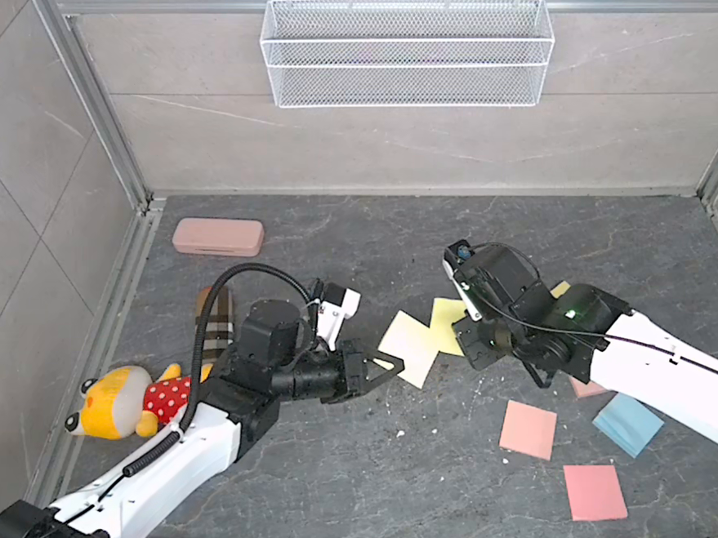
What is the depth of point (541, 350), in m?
0.549
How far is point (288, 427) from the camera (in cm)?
91.7
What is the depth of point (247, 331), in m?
0.643
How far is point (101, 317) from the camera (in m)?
1.103
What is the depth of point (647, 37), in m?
1.006
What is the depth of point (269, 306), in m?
0.677
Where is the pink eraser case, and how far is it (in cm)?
(241, 237), 113.2 cm
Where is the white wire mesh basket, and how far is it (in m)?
(448, 60), 0.902 m
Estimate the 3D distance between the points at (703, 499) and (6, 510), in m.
0.853
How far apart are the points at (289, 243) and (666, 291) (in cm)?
70.8
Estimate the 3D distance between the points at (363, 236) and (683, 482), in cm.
67.4
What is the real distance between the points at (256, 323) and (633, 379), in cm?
37.8
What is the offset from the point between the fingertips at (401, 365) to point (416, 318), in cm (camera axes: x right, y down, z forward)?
2.0, -6.0, 1.7
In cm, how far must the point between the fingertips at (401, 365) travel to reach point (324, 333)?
11.3
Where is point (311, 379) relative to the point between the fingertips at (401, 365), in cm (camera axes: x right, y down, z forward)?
-10.7, 0.0, -8.3
